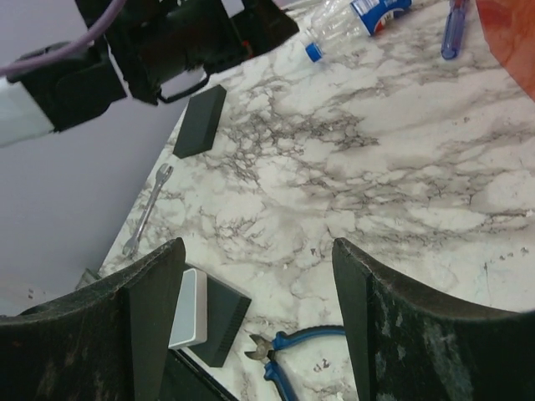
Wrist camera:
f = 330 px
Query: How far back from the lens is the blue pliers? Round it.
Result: 0.40 m
